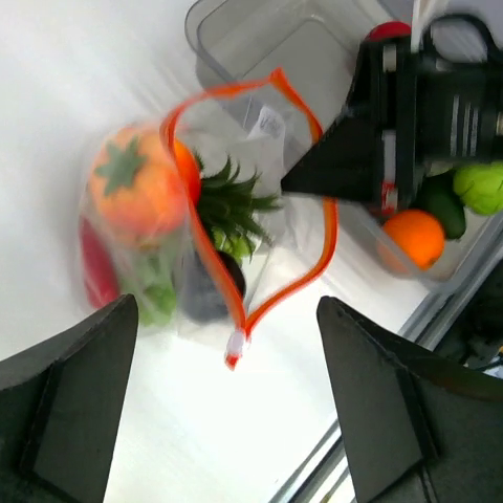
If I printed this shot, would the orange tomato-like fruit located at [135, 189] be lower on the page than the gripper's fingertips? no
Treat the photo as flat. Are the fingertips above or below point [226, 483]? above
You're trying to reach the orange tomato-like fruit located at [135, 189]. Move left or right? left
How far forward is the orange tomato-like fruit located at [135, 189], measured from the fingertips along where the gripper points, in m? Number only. 0.130
